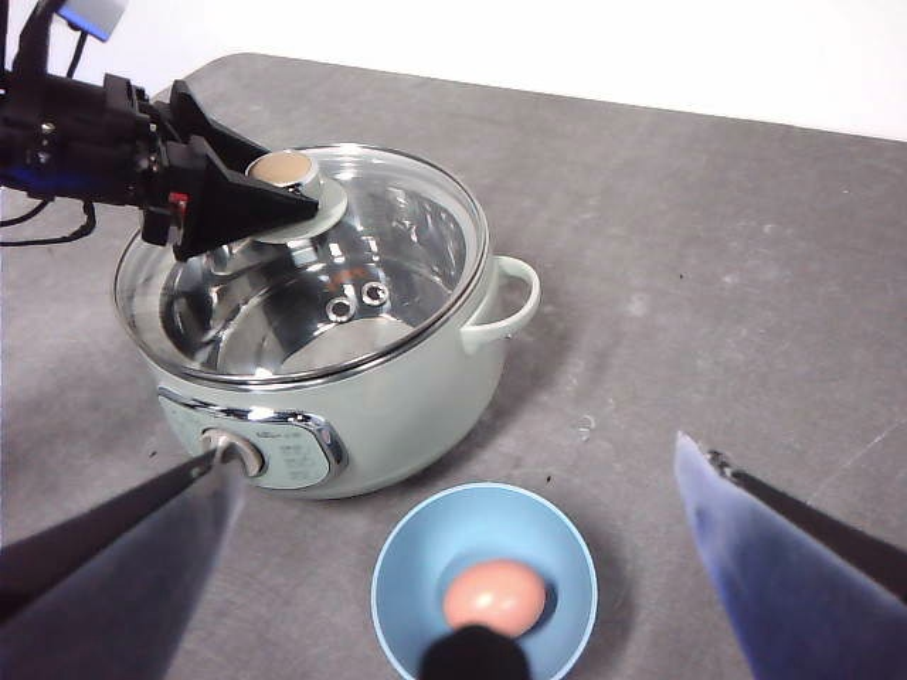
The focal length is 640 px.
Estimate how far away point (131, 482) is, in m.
0.476
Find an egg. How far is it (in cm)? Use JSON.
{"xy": [493, 594], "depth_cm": 35.6}
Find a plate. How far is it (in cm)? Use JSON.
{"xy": [404, 568], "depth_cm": 37.0}
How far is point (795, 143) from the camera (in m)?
0.695
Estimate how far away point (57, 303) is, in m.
0.631
